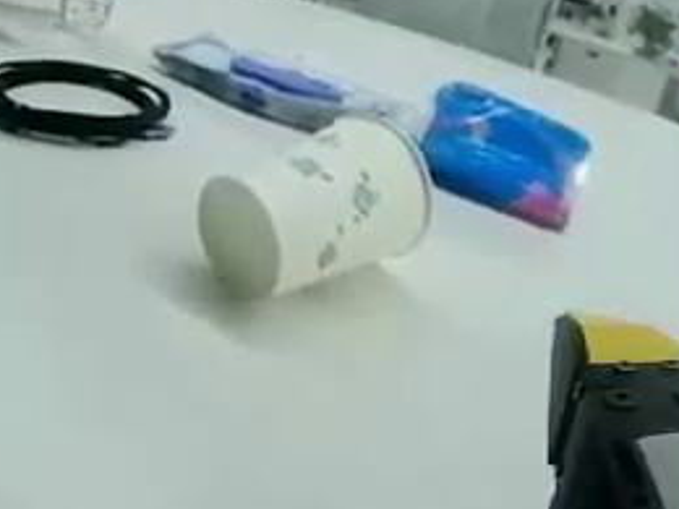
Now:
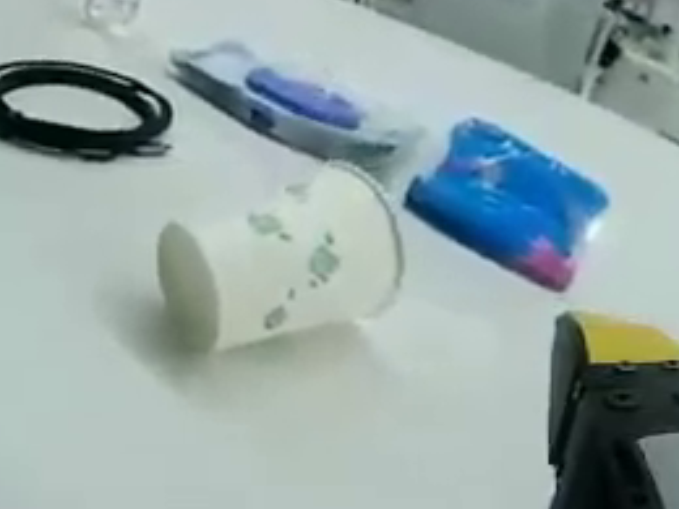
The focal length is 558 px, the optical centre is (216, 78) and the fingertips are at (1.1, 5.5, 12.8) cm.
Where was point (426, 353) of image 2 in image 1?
[449, 291]
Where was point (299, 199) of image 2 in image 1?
[332, 145]
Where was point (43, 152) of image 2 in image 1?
[51, 142]
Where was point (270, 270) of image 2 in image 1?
[318, 208]
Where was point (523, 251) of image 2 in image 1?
[518, 197]
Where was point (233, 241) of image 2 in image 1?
[282, 183]
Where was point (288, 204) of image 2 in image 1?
[324, 149]
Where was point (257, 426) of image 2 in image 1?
[294, 371]
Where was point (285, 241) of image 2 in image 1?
[328, 181]
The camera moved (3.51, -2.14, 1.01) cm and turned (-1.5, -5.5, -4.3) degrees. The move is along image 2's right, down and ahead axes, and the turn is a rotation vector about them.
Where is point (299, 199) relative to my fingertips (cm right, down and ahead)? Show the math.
Match in image 1: (332, 145)
Lens distortion: small
Corrected for the turn = (332, 145) rotated by (1.5, 5.5, 4.3) degrees = (384, 142)
Parallax in x = 384 - 299 = 85 px
Pixels from centre = 384 - 216 = 168 px
Depth = (focal length × move right - pixels from centre × move ahead) / parallax = (558 × 3.51 - 168 × 1.01) / 85 = (1958.58 - 169.68) / 85 = 1788.9 / 85 = 21.0 cm
Right of the camera = (x - centre x) × depth / focal length = (299 - 216) × 21.0 / 558 = 3.1 cm
Down from the camera = (y - centre y) × depth / focal length = (199 - 78) × 21.0 / 558 = 4.6 cm
From the fingertips = (right, down, depth) - fingertips = (3.1, 4.6, 21.0) - (1.1, 5.5, 12.8) = (2.0, -0.9, 8.2) cm
Between the fingers? no
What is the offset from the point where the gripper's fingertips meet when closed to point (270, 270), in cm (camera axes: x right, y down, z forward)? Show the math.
Match in image 1: (318, 208)
Lens distortion: small
Corrected for the turn = (318, 208) rotated by (1.5, 5.5, 4.3) degrees = (364, 205)
Parallax in x = 364 - 270 = 94 px
Pixels from centre = 364 - 216 = 148 px
Depth = (focal length × move right - pixels from centre × move ahead) / parallax = (558 × 3.51 - 148 × 1.01) / 94 = (1958.58 - 149.48) / 94 = 1809.1 / 94 = 19.2 cm
Right of the camera ≈ 1.9 cm
Down from the camera ≈ 6.9 cm
From the fingertips = (right, down, depth) - fingertips = (1.9, 6.9, 19.2) - (1.1, 5.5, 12.8) = (0.8, 1.4, 6.4) cm
Between the fingers? no
